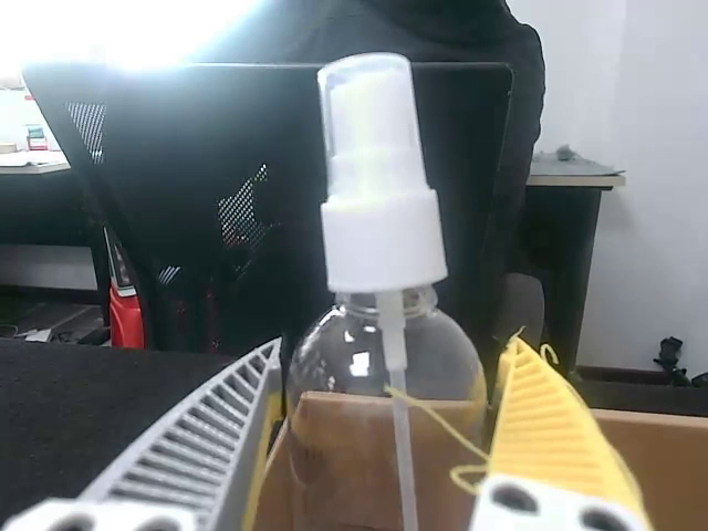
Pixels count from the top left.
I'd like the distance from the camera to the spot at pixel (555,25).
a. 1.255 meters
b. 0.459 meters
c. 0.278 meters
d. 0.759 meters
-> a
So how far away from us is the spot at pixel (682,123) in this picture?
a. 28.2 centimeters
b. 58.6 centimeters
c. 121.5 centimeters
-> c
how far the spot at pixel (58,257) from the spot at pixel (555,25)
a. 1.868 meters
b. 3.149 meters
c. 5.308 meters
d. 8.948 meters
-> a
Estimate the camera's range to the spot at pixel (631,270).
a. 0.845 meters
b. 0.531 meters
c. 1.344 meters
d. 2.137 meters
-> c
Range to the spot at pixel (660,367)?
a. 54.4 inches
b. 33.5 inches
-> a
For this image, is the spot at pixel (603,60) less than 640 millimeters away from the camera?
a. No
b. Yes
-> a
